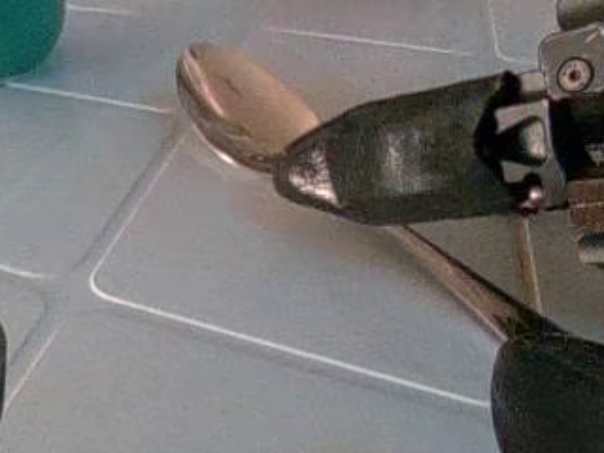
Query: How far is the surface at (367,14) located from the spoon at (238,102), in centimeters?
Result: 14.7 cm
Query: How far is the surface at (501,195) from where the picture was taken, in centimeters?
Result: 16.0 cm
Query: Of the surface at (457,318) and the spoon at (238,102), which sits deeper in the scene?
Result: The spoon at (238,102)
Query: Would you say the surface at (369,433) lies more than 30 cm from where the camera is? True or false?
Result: False
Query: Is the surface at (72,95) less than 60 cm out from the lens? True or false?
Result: True
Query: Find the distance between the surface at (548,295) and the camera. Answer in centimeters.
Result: 18.9 cm
